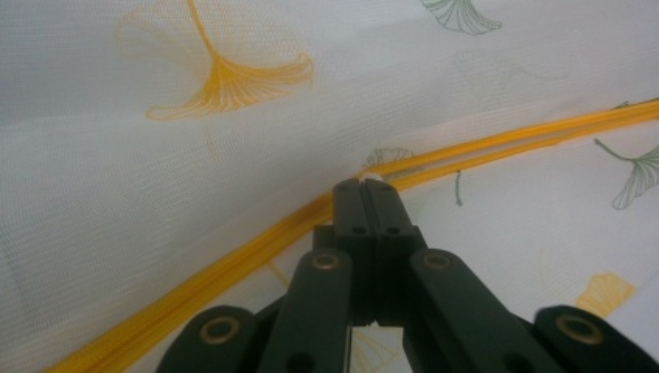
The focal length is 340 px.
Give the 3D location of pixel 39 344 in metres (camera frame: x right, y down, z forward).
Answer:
(-0.074, 0.040, 0.086)

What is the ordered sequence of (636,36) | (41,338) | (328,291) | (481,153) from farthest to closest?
(636,36) → (481,153) → (41,338) → (328,291)

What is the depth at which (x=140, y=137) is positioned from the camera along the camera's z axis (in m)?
0.10

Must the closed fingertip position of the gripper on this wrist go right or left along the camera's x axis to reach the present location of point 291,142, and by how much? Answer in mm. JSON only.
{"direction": "left", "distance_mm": 23}

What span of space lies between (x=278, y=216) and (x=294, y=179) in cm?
1.5

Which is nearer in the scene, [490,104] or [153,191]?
[153,191]

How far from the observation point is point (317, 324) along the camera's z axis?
0.06 m

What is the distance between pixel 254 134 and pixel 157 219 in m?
0.04

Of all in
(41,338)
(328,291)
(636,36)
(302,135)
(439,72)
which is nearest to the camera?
(328,291)

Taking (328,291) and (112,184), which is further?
(112,184)

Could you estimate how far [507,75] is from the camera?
170mm

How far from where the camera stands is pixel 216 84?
0.10 m

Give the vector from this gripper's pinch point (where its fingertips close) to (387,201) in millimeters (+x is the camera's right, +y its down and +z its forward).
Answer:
(7, -3, -19)

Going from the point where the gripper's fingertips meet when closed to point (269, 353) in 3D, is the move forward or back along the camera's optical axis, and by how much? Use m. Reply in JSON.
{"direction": "back", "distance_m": 0.063}

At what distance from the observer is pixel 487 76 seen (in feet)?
0.54

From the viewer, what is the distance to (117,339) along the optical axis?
93 millimetres

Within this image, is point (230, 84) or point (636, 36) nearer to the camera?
point (230, 84)

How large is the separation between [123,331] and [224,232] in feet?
0.13

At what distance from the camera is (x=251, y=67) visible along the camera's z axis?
0.11 m

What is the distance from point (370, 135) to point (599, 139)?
159 mm

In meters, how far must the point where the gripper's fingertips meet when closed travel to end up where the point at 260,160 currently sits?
0.04

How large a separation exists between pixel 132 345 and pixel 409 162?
129 mm

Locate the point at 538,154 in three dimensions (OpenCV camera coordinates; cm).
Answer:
(11.8, -1.8, 18.9)

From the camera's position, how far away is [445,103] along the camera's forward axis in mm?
160

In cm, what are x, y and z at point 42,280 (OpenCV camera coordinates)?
(-7.4, 2.4, 8.6)

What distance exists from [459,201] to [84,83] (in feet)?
0.52

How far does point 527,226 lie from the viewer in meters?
0.18
